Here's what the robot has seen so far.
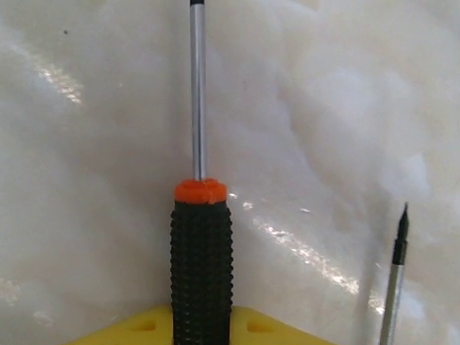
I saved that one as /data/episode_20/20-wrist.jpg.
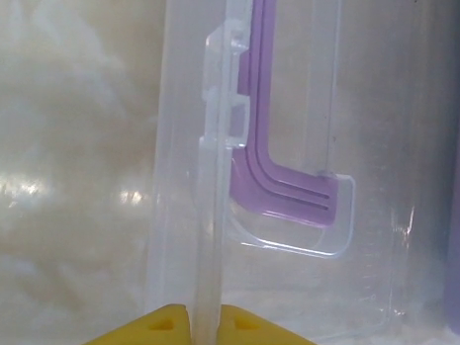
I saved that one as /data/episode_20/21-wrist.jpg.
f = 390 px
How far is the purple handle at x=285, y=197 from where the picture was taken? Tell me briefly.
Roughly 0.186 m.
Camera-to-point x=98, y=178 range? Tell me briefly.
Estimated at 0.162 m.
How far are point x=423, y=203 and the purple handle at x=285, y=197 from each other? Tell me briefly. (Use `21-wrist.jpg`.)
roughly 0.094 m
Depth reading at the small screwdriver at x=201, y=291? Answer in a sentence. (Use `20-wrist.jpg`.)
The small screwdriver at x=201, y=291 sits about 0.079 m away.
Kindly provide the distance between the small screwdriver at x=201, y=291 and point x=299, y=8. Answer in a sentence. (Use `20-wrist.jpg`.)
My estimate is 0.066 m.
